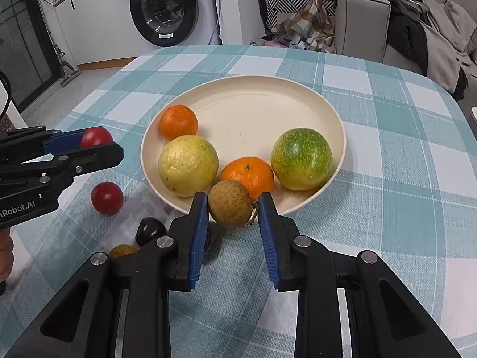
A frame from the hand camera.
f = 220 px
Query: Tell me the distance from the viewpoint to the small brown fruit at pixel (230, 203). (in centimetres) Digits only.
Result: 11
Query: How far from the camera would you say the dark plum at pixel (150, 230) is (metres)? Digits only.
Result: 0.15
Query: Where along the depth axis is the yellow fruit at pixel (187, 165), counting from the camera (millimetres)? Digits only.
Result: 156
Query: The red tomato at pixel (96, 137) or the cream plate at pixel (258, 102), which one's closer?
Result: red tomato
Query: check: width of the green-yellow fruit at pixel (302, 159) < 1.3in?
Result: no
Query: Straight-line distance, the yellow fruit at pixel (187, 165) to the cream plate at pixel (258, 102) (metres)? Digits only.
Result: 0.14
